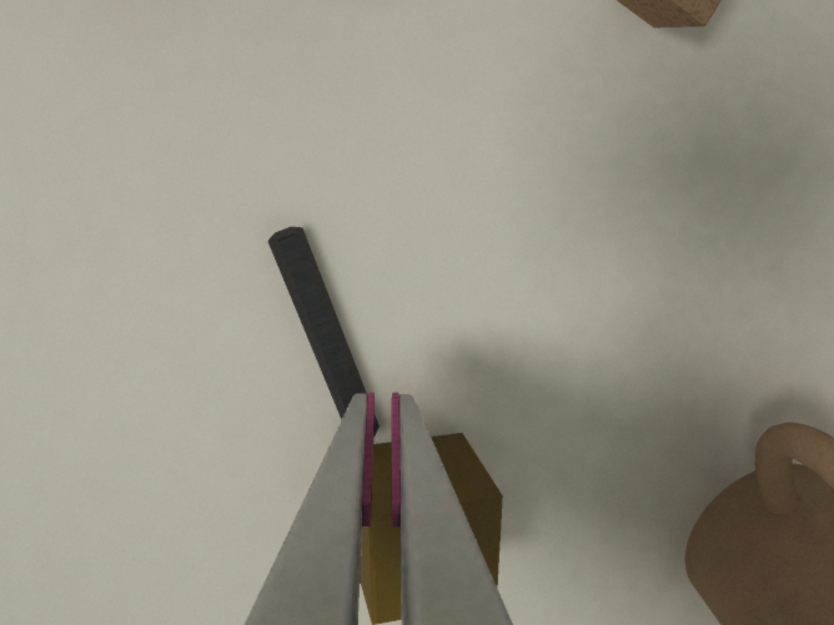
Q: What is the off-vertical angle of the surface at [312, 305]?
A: 90 deg
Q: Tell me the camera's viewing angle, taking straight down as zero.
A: 26 deg
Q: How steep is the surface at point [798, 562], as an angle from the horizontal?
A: 85 deg
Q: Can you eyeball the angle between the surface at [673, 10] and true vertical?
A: 1 deg
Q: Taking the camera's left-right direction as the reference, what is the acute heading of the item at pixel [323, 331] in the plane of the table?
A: 73 deg
